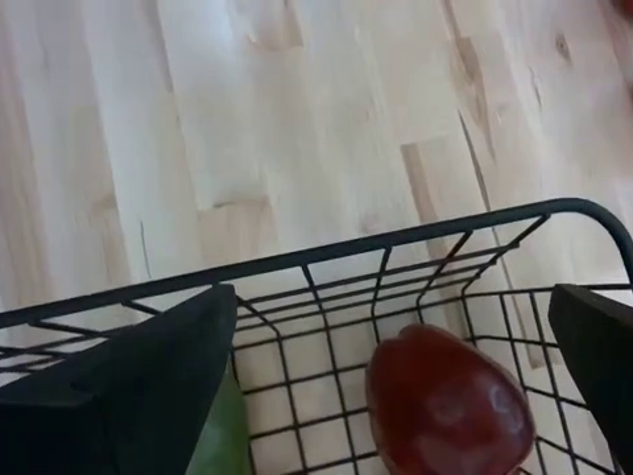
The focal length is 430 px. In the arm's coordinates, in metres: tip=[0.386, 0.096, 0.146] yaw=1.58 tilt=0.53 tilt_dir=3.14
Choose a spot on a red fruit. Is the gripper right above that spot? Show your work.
Red fruit: pixel (451, 417)
Where the gripper would land: (378, 306)
Error right in the picture ≈ 0.028 m
Error up in the picture ≈ -0.045 m
Picture right, in the arm's axes = (cos(yaw), sin(yaw)) = (cos(1.58), sin(1.58)) = (-0.009, 1.000)
Picture up, in the arm's axes = (-sin(yaw), cos(yaw)) = (-1.000, -0.009)
Move = error right × picture right + error up × picture up = 0.028 × (-0.009, 1.000) + (-0.045) × (-1.000, -0.009) = (0.045, 0.028) m
Goal = tip + move = (0.386, 0.096) + (0.045, 0.028) = (0.431, 0.124) m
Distance to move = √(0.045² + 0.028²) = 0.053 m
Lined up (within 0.02 m)? 0.053 ≥ 0.02, so no
